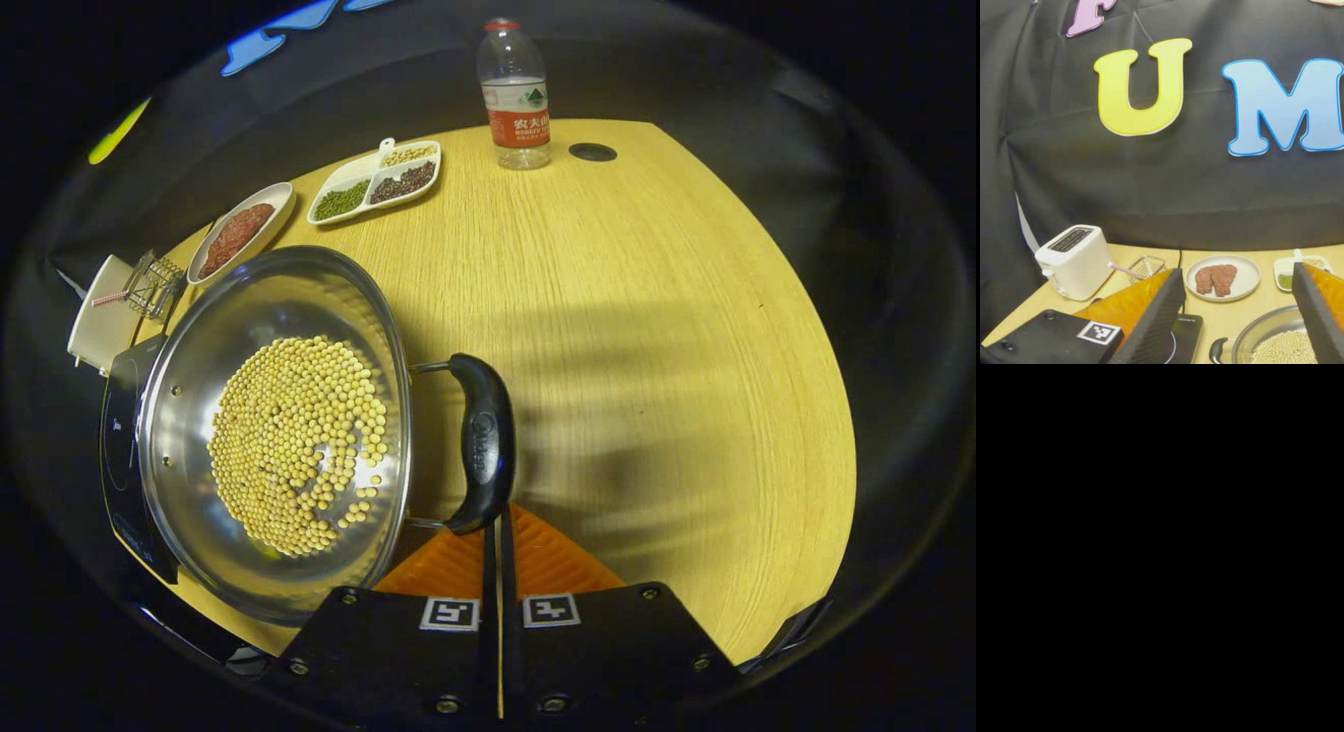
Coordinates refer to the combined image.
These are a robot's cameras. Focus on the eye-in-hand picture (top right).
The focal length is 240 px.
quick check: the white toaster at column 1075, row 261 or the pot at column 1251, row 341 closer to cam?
Of the two, the white toaster at column 1075, row 261 and the pot at column 1251, row 341, the one nearest the camera is the pot.
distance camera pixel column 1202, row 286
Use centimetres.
Pixel column 1202, row 286 lies at roughly 64.0 cm from the camera.
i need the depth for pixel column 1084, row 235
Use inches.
The depth of pixel column 1084, row 235 is 29.0 in.
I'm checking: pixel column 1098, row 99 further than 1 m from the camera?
no
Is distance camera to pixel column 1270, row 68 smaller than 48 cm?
no
